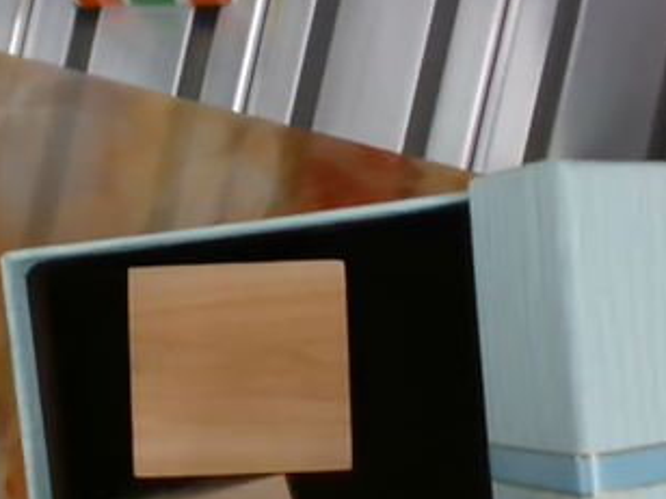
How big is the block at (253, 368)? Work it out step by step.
Physical span ≈ 5.9 cm
Edge pixels: (132, 373), (346, 365)
Span in the image = √((346 - 132)² + (373 - 365)²) = 214 px
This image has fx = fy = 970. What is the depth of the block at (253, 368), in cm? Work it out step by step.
Distance from the camera = focal length · physical span / span in the image = 970 · 5.9 / 214 = 26.7 cm
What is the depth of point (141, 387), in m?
0.268
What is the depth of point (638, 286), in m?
0.239
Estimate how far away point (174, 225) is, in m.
0.330
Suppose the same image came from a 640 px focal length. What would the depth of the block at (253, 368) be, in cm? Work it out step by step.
Distance from the camera = focal length · physical span / span in the image = 640 · 5.9 / 214 = 17.6 cm
